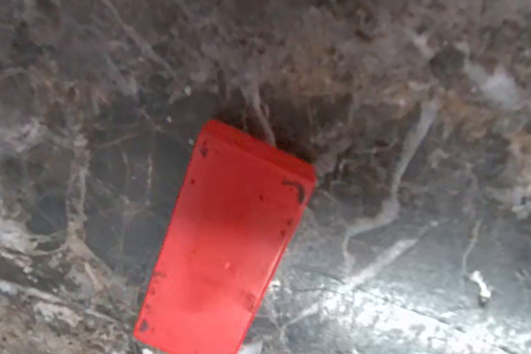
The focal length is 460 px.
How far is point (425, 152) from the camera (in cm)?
11.6
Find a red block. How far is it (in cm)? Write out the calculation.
Position in the image: (246, 190)
Opposite edges: (168, 226), (274, 272)
Size in pixels = √((274 − 168)² + (272 − 226)²) = 116 px
Physical size ≈ 2.9 cm
Distance from the camera = focal length × physical size ÷ size in pixels = 460 × 2.9 ÷ 116 = 11.5 cm
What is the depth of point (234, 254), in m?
0.117
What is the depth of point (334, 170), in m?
0.121
